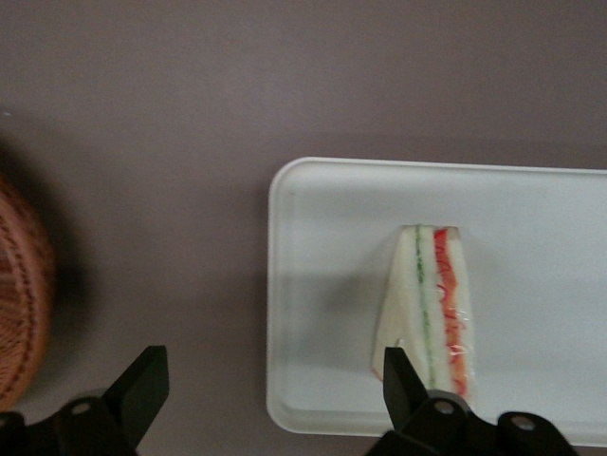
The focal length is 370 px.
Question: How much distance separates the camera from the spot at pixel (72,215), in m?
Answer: 0.320 m

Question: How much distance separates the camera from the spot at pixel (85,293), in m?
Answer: 0.338 m

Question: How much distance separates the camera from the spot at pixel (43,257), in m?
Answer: 0.283 m

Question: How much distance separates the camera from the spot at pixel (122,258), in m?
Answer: 0.329 m

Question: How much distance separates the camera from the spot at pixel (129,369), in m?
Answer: 0.125 m

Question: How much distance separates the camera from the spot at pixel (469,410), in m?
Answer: 0.107 m

